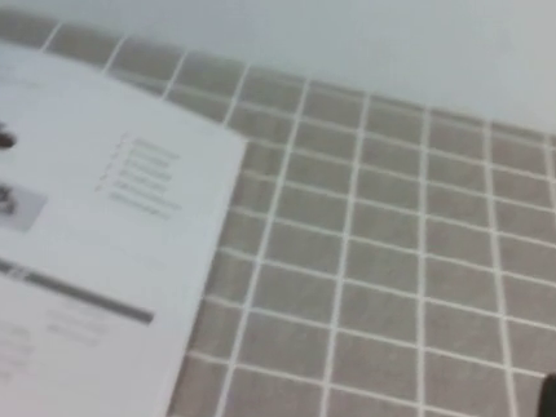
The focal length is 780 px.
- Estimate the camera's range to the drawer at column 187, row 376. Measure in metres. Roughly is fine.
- I don't see the drawer anywhere in the frame.
- What is the distance between the camera and the page at column 26, row 269 in metres? Roughly is fine.
- 0.38 m
- Tell me how far into the scene the point at column 216, row 332 sits, measured from the camera. Measure in metres. Roughly is fine.
- 0.40 m
